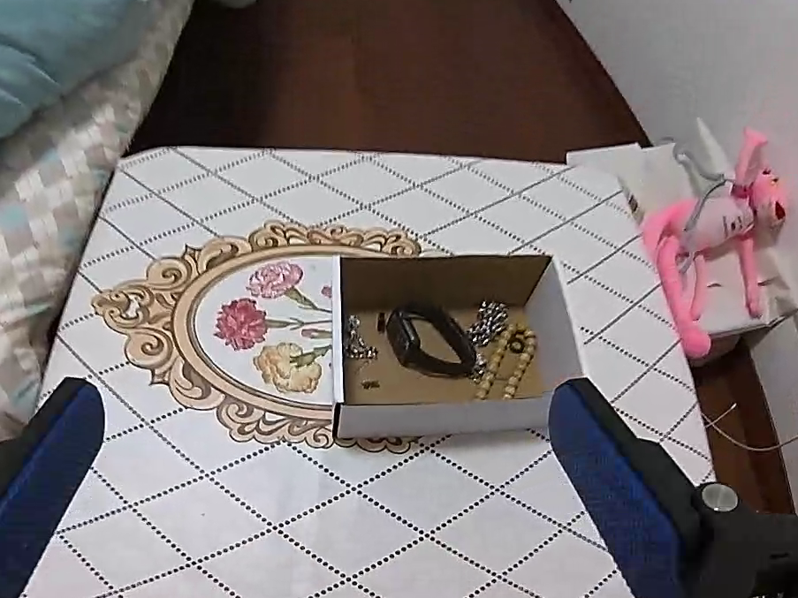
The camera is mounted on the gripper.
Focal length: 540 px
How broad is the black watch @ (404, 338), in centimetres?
Edge to edge, the black watch @ (404, 338) spans 7 cm.
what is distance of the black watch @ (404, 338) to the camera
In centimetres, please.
The range from the camera to the black watch @ (404, 338) is 41 cm.
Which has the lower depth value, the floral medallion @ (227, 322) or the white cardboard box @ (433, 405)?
Of the white cardboard box @ (433, 405) and the floral medallion @ (227, 322), the one nearer the lens is the white cardboard box.
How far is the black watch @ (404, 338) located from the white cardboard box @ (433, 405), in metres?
The white cardboard box @ (433, 405) lies at a distance from the black watch @ (404, 338) of about 0.08 m.
